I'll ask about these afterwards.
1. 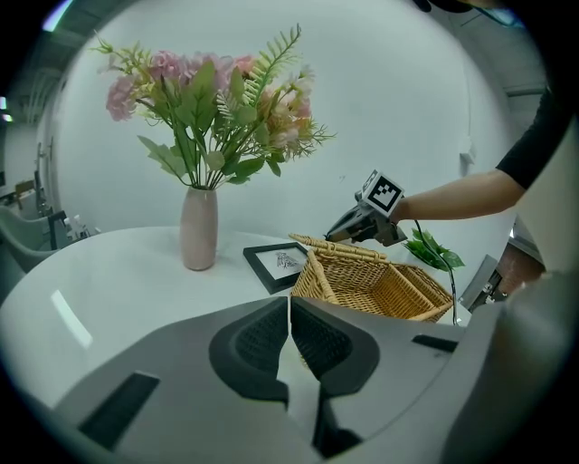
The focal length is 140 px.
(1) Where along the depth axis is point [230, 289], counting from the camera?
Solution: 19.5 cm
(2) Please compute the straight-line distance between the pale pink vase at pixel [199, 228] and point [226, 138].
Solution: 12.8 cm
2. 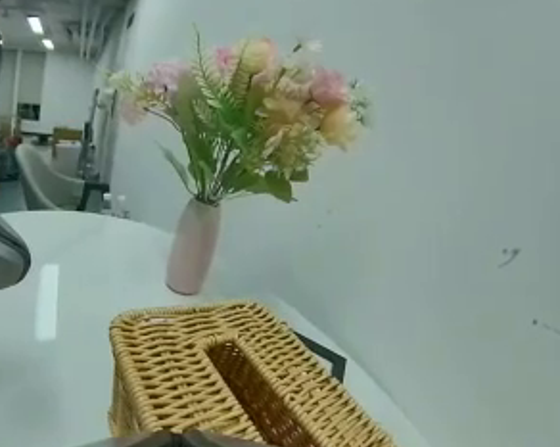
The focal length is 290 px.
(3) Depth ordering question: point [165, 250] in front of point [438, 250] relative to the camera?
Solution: No
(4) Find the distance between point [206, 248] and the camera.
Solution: 36.9 cm
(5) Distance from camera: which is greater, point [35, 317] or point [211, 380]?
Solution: Point [35, 317]
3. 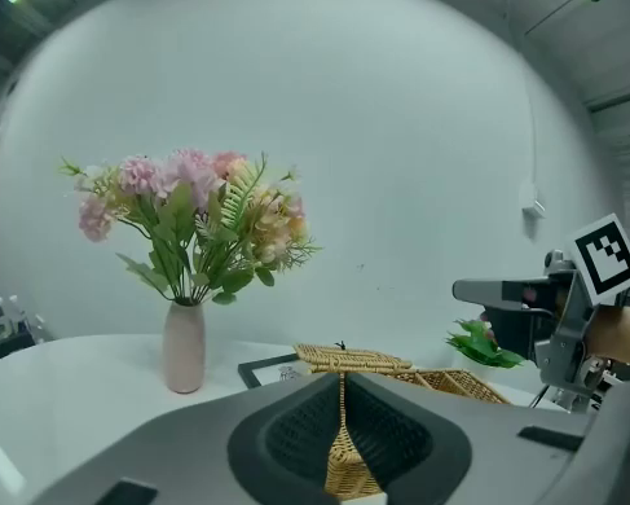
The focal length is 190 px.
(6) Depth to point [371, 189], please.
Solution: 44.0 cm
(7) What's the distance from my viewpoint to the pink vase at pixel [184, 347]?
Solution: 21.6 cm
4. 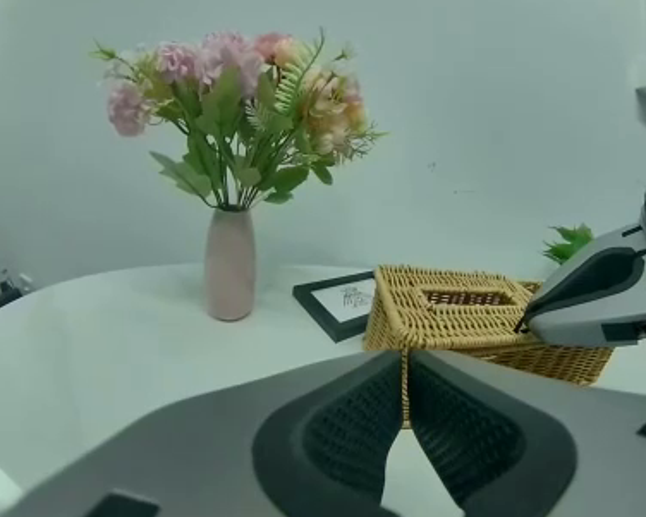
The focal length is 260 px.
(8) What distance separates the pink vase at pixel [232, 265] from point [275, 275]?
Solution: 15.0 cm
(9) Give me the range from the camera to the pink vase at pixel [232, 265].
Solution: 30.5 cm
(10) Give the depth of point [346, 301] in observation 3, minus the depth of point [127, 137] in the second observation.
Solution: -154.4 cm
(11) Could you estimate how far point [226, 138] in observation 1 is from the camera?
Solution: 13.7 cm
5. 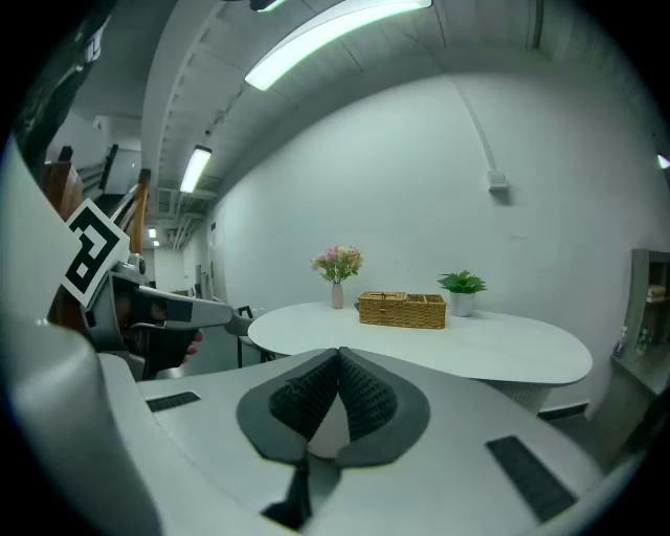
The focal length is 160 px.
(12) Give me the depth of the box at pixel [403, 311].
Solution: 52.6 cm
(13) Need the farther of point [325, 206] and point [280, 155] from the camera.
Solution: Point [280, 155]
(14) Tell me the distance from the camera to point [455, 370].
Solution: 26.4 cm
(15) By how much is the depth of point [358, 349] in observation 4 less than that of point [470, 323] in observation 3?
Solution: 5.8 cm
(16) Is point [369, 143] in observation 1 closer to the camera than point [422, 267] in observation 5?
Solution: Yes
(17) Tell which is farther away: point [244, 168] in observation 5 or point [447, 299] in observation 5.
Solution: Point [244, 168] in observation 5
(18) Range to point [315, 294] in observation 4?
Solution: 38.7 cm
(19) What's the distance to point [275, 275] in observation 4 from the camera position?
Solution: 45.2 cm
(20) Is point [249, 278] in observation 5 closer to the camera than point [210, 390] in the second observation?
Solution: No
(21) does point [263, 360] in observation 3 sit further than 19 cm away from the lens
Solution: Yes
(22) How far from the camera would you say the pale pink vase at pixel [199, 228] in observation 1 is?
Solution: 17.7 cm
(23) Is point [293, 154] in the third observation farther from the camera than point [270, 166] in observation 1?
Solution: Yes
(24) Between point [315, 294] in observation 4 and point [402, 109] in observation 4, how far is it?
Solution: 35.0 cm
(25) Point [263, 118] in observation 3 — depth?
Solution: 43.5 cm
